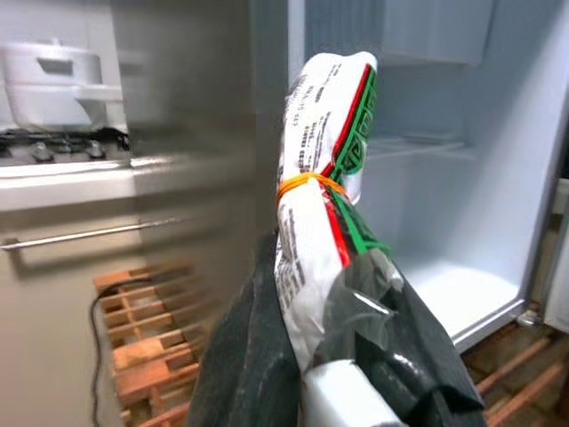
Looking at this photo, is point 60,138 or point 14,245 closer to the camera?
point 14,245

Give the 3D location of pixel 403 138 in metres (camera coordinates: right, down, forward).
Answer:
(0.180, -0.117, 0.563)

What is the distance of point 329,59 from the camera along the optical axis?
106 millimetres

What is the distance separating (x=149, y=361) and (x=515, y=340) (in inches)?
17.53

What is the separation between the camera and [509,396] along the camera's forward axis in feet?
1.282

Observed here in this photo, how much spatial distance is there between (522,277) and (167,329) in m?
0.468

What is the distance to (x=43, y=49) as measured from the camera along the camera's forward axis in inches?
28.53

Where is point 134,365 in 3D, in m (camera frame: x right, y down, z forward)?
(-0.170, 0.170, 0.403)

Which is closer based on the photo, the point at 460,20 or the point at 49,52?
the point at 460,20

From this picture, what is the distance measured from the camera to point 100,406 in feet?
2.153

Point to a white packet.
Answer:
(320, 189)

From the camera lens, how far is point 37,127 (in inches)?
30.08

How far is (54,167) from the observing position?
0.563 meters

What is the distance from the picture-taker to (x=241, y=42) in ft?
0.678

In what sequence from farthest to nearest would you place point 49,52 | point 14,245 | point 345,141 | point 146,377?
point 49,52
point 14,245
point 146,377
point 345,141

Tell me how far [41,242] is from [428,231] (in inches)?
22.80

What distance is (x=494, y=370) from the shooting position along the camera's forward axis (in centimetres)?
41.7

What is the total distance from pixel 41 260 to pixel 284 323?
608mm
